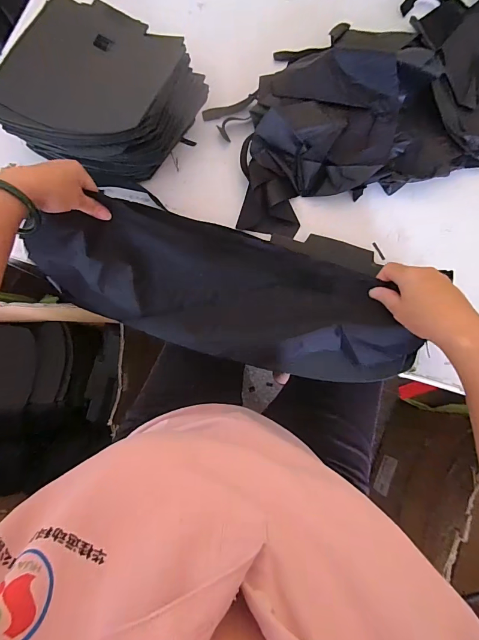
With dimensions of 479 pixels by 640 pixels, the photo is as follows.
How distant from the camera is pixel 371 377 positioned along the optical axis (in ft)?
1.51

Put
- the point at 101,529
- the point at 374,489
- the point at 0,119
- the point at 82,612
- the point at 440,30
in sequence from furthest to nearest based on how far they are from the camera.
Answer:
the point at 374,489
the point at 440,30
the point at 0,119
the point at 101,529
the point at 82,612

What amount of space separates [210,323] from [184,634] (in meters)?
0.35

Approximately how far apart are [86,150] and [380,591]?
56.2 centimetres

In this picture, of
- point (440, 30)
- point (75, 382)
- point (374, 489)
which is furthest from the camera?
point (374, 489)

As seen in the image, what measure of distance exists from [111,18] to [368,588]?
2.201 ft

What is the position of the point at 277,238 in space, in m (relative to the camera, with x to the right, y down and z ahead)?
(0.055, -0.123, 0.490)

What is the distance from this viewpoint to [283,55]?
0.55m

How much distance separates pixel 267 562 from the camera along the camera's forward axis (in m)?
0.22

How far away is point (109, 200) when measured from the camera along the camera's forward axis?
1.459 ft

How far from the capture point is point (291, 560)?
0.23 meters

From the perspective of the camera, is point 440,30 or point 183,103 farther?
point 440,30

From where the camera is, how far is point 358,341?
44.4 centimetres

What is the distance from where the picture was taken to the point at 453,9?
0.56 m

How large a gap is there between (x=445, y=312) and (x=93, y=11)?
1.956 ft

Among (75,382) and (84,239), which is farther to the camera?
(75,382)

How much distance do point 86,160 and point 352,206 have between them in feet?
1.33

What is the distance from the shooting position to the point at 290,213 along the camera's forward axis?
0.51 m

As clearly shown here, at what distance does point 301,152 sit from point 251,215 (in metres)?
0.12

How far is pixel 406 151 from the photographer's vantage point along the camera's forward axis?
0.49 m

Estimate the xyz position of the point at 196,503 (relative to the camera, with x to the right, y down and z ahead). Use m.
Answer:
(-0.031, 0.125, 0.252)

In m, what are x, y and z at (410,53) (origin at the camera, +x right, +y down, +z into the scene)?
(0.228, -0.358, 0.430)

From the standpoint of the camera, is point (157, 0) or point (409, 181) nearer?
point (409, 181)
